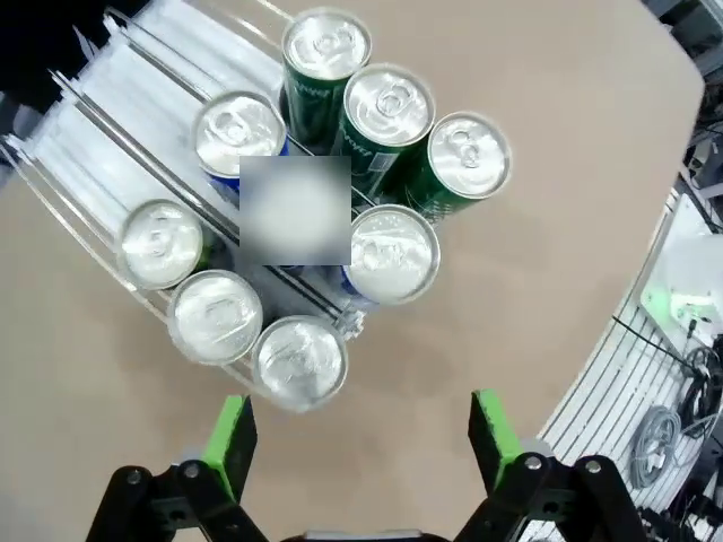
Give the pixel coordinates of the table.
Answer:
(542, 147)

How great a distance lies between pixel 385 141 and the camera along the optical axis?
20.9 cm

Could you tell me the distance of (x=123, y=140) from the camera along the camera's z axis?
1.041 feet

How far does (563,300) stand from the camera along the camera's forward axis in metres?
0.380

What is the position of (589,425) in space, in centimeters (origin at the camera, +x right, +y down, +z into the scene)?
(34.6, 23.3, 52.7)

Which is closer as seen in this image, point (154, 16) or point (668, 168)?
point (154, 16)

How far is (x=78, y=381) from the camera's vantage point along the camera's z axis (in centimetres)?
30.8

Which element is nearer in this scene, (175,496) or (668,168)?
(175,496)

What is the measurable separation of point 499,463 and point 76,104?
44.7cm

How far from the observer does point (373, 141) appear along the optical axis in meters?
0.208

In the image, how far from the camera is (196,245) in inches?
8.37

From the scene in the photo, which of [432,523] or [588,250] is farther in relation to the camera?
[588,250]

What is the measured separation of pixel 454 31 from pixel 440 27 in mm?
17

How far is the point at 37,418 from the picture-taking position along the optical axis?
0.973 feet

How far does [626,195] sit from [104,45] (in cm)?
59.7

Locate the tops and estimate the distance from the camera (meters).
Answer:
(394,253), 0.210 meters

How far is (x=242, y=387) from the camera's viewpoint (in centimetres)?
33.3

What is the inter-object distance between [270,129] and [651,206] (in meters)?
0.451

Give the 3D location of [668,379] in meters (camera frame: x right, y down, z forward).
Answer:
(0.538, 0.189, 0.557)
